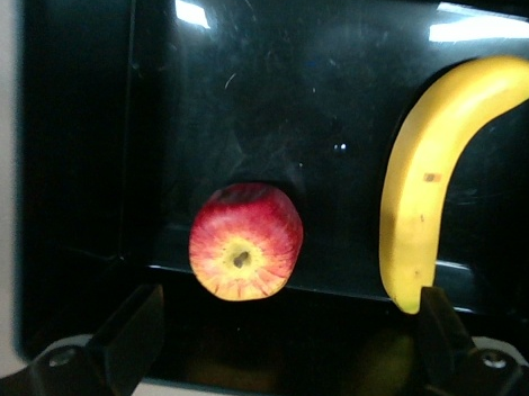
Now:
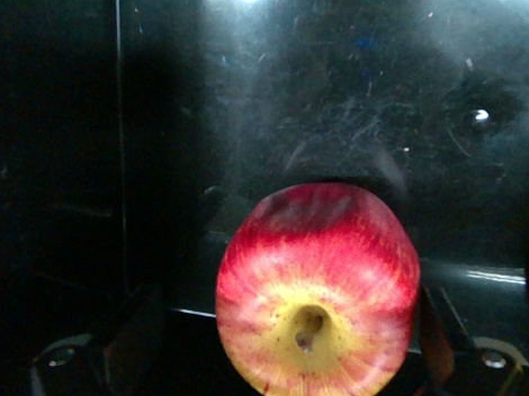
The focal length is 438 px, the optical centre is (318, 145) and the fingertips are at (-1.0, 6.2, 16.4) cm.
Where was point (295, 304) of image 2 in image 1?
[233, 243]
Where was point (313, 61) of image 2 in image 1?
[248, 112]
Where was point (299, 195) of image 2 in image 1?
[238, 188]
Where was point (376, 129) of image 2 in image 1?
[283, 153]
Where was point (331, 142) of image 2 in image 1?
[257, 159]
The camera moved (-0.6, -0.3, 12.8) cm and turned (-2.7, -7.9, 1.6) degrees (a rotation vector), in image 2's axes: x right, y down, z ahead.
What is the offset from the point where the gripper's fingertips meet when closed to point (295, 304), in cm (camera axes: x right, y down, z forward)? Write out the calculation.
Match in image 1: (233, 243)
Lens distortion: small
Corrected for the turn = (233, 243) rotated by (2.7, 7.9, -1.6) degrees = (297, 222)
Disparity in y = 222 - 304 = -82 px
Pixels from centre = 222 - 145 = 77 px
Depth = (focal length · move down - pixels from centre · move ahead) / disparity = (438 · (-0.3) - 77 · 12.8) / (-82) = (-131.4 - 985.6) / (-82) = -1117 / (-82) = 13.6 cm
Right of the camera = (x - centre x) · depth / focal length = (295 - 318) · 13.6 / 438 = -0.7 cm
Down from the camera = (y - centre y) · depth / focal length = (304 - 145) · 13.6 / 438 = 4.9 cm
From the fingertips = (right, down, depth) - fingertips = (-0.7, 4.9, 13.6) - (-1.0, 6.2, 16.4) = (0.3, -1.3, -2.8) cm
Between the fingers? maybe
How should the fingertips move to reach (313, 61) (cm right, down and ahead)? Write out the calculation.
Match in image 1: (248, 112)
Lens distortion: small
Corrected for the turn = (248, 112) rotated by (2.7, 7.9, -1.6) degrees = (308, 93)
Disparity in y = 93 - 61 = 32 px
Pixels from centre = 93 - 145 = -52 px
Depth = (focal length · move down - pixels from centre · move ahead) / disparity = (438 · (-0.3) - (-52) · 12.8) / 32 = (-131.4 - (-665.6)) / 32 = 534.2 / 32 = 16.7 cm
Right of the camera = (x - centre x) · depth / focal length = (313 - 318) · 16.7 / 438 = -0.2 cm
Down from the camera = (y - centre y) · depth / focal length = (61 - 145) · 16.7 / 438 = -3.2 cm
From the fingertips = (right, down, depth) - fingertips = (-0.2, -3.2, 16.7) - (-1.0, 6.2, 16.4) = (0.8, -9.4, 0.3) cm
Between the fingers? no
